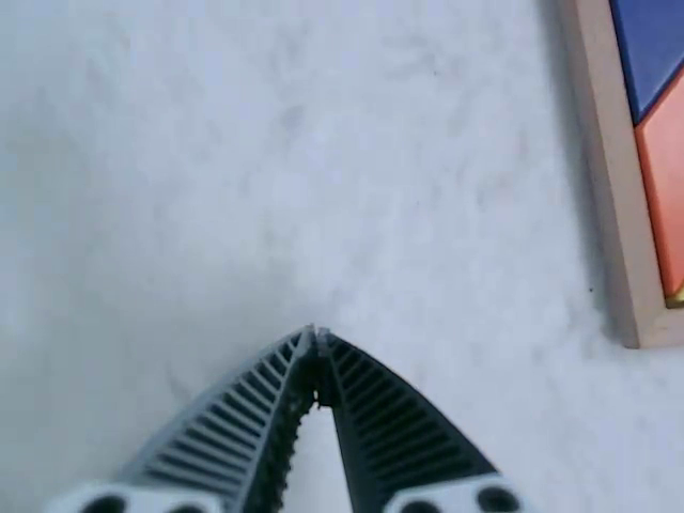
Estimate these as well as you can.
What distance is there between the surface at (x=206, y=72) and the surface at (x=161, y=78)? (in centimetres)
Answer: Roughly 1.5cm
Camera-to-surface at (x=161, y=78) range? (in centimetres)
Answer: Roughly 16.4cm
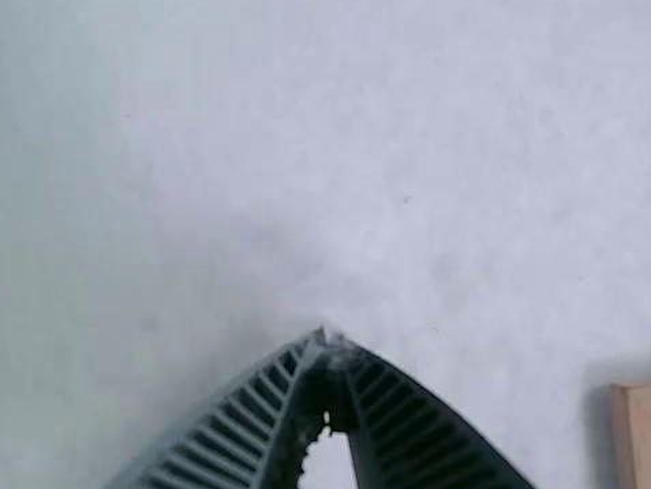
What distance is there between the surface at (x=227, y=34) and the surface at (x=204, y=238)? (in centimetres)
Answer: Roughly 4.7cm
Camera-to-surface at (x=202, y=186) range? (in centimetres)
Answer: Roughly 14.2cm
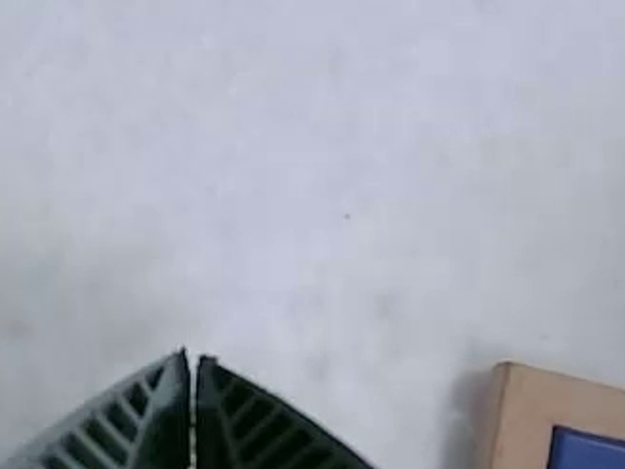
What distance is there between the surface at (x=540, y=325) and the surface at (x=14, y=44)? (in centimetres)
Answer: Roughly 11.3cm
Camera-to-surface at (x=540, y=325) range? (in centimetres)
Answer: Roughly 17.1cm
